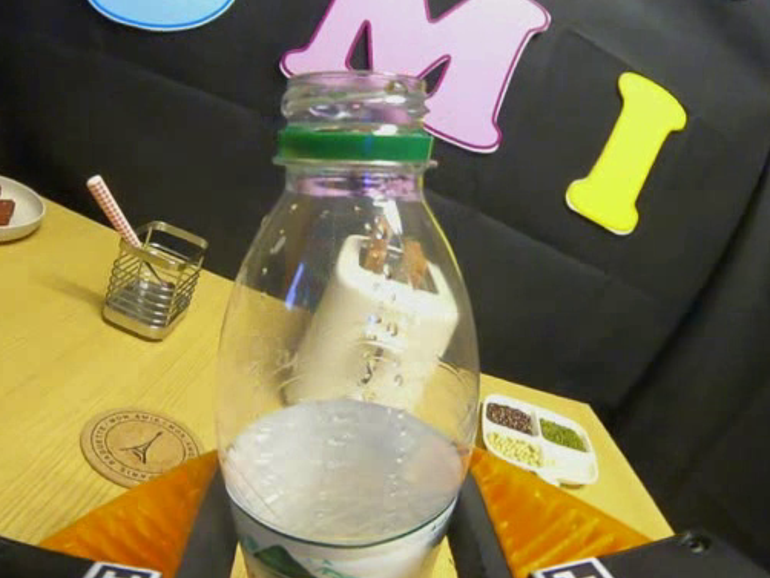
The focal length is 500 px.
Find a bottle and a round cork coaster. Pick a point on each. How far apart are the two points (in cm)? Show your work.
Bottle: pixel (352, 336), depth ≈ 9.1 cm
Round cork coaster: pixel (140, 443), depth ≈ 29.4 cm
Gap in the image plane ≈ 19.3 cm
Depth gap = 29.4 - 9.1 = 20.3 cm
Straight-line distance = sqrt(gap in the image plane^2 + depth gap^2) = sqrt(19.3^2 + 20.3^2) = 28.0 cm
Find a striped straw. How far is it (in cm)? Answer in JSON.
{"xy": [98, 190], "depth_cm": 38.3}
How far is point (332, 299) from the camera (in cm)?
9.2
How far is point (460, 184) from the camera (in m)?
0.69
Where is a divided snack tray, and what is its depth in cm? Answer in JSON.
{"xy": [536, 439], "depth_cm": 49.2}
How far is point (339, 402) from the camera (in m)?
0.09
